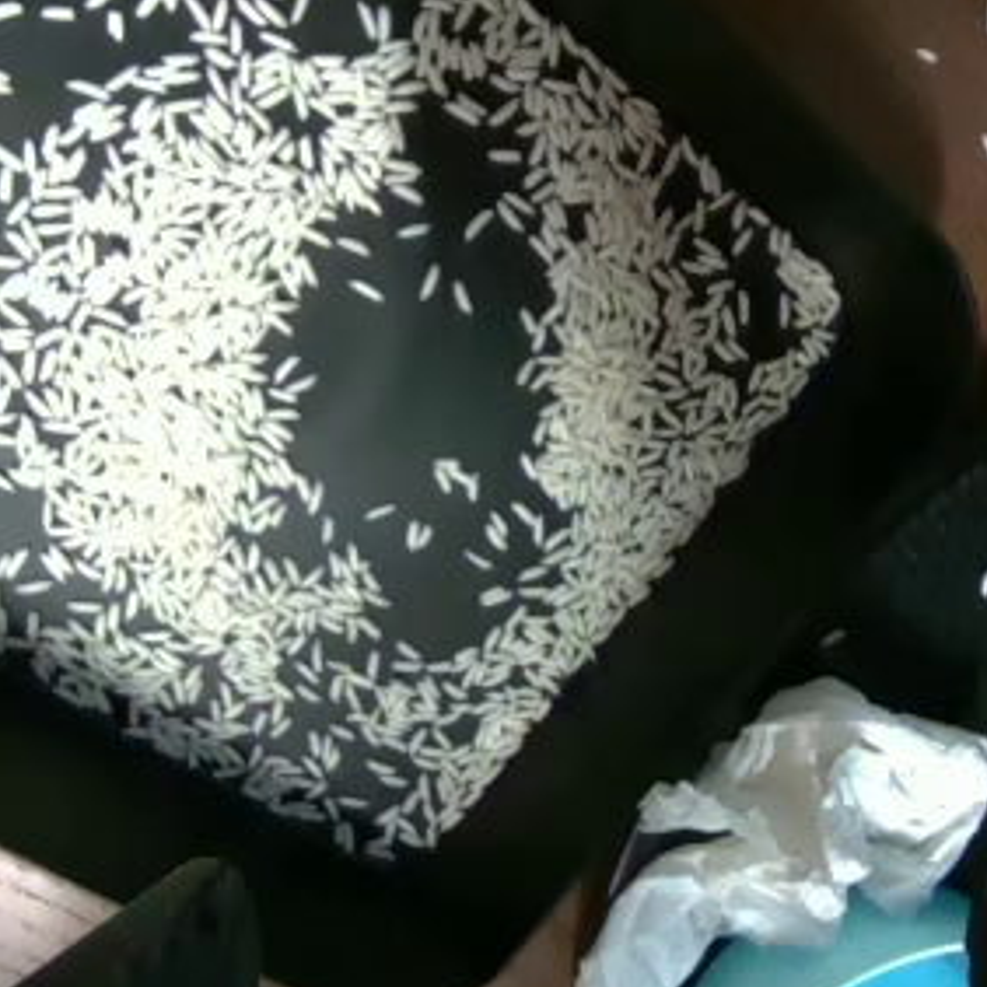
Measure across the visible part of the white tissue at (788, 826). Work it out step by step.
Actual span ≈ 9.0 cm
Endpoints: (612, 905), (983, 741)
Span in pixels = √((983 − 612)² + (905 − 741)²) = 406 px
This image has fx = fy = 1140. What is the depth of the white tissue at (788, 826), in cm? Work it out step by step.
Distance = focal length × actual span / span in pixels = 1140 × 9.0 / 406 = 25.3 cm
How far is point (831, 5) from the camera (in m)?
0.230
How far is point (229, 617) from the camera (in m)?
0.230
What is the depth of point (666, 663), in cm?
24.8
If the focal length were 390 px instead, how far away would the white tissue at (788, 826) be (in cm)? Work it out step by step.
Distance = focal length × actual span / span in pixels = 390 × 9.0 / 406 = 8.6 cm
